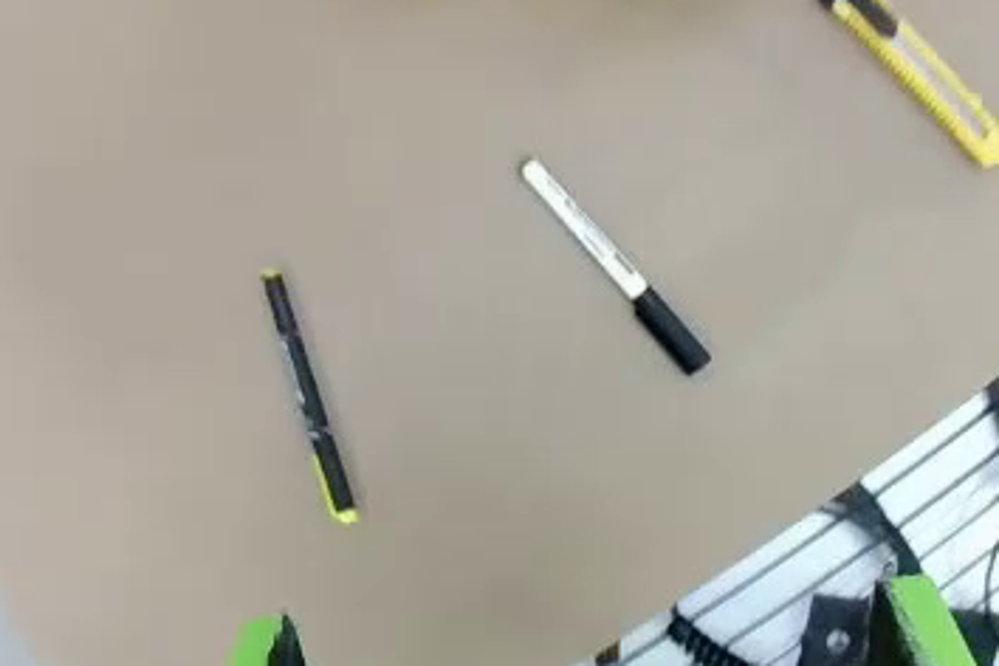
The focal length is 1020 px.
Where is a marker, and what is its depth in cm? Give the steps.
Location: (664, 325)
Edge pixels: (524, 163), (701, 368)
Size in pixels = √((701 − 524)² + (368 − 163)²) = 271 px
Real size ≈ 13.6 cm
Depth = focal length × real size / size in pixels = 1020 × 13.6 / 271 = 51.2 cm
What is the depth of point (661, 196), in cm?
51.6
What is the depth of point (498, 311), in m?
0.514
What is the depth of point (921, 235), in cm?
52.1
